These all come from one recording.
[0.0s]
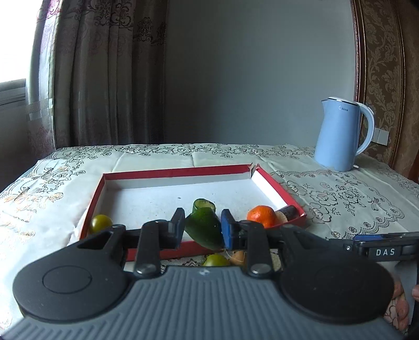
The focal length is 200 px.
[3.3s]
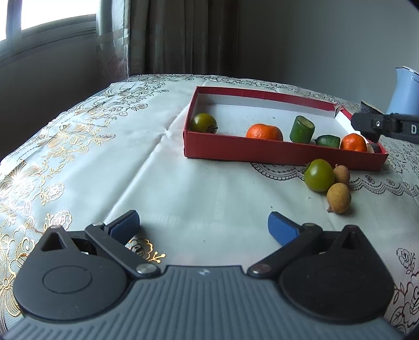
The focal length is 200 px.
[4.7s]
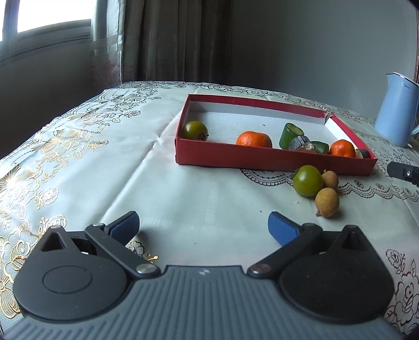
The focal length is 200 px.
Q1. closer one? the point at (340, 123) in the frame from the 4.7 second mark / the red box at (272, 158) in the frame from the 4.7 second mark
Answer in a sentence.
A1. The red box at (272, 158) in the frame from the 4.7 second mark is in front.

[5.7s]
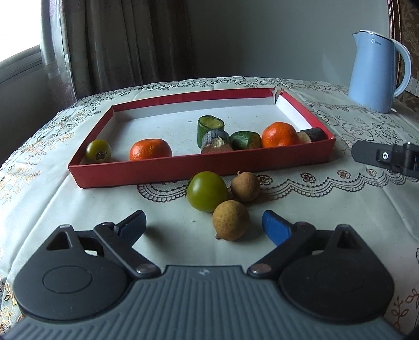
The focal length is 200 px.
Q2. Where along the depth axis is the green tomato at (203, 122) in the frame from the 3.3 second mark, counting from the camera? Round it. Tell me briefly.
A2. Around 23 centimetres.

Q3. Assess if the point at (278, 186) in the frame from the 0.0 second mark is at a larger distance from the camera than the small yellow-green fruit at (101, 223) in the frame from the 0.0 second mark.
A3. Yes.

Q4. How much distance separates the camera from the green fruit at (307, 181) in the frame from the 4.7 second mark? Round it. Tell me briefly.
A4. Approximately 18 centimetres.

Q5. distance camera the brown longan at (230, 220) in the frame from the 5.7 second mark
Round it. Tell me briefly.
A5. About 13 centimetres from the camera.

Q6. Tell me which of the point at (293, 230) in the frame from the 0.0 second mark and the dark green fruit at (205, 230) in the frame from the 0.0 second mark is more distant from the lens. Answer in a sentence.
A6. The dark green fruit at (205, 230) in the frame from the 0.0 second mark is farther.

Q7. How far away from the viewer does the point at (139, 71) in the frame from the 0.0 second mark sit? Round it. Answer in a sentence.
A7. That's 103 centimetres.

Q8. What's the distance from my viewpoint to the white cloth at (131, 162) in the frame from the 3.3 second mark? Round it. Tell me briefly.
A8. About 21 centimetres from the camera.

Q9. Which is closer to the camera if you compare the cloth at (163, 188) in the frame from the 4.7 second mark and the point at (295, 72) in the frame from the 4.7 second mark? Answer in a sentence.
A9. The cloth at (163, 188) in the frame from the 4.7 second mark sits closer.

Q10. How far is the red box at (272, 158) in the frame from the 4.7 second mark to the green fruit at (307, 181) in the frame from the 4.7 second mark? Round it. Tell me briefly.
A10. Around 5 centimetres, point to point.

